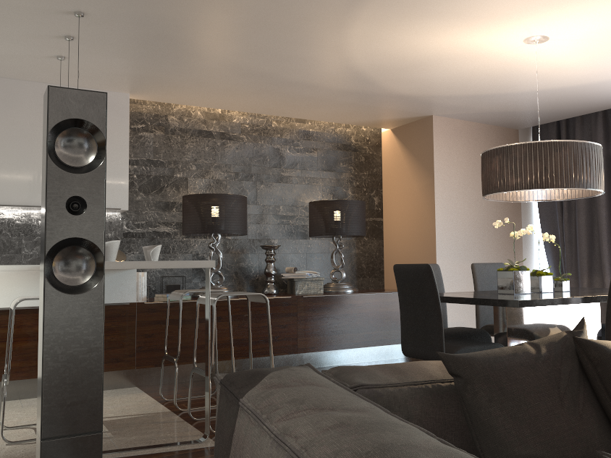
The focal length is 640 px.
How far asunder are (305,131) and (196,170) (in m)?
1.30

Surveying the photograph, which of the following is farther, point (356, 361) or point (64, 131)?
point (356, 361)

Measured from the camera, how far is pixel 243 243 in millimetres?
6516

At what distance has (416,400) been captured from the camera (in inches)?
62.9

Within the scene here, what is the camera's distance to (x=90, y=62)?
4.89 metres

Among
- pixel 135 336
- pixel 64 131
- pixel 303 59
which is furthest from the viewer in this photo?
pixel 135 336

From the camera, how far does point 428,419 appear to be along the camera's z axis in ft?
5.21

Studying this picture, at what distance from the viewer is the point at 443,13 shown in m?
3.84

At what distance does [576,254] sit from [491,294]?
10.4 feet

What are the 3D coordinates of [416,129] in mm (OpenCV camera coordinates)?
(1191, -1063, 6727)

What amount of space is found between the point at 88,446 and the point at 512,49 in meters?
4.18

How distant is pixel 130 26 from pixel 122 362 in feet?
8.63

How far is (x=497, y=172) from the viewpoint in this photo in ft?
13.3

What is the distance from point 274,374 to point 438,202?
5.15 m

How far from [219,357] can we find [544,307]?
2835 mm

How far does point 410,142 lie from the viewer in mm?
6831

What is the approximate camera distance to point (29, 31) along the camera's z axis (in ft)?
14.0

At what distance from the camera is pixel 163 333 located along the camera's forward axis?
541 centimetres

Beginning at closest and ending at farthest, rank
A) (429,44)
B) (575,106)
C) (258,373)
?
1. (258,373)
2. (429,44)
3. (575,106)

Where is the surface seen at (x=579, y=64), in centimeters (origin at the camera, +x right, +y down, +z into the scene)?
(213, -129, 477)

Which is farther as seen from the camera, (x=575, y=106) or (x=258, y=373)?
(x=575, y=106)

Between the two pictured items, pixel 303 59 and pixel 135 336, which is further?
pixel 135 336

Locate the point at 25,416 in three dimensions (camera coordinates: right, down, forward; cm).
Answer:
(-183, 123, 440)
